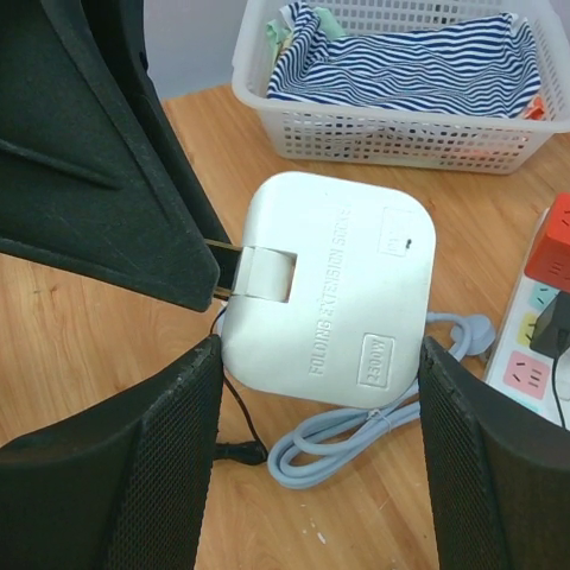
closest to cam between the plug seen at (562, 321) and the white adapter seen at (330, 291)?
the white adapter
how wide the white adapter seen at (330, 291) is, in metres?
0.055 metres
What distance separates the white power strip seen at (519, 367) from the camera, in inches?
16.8 inches
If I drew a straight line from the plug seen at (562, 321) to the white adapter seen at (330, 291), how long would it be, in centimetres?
30.8 centimetres
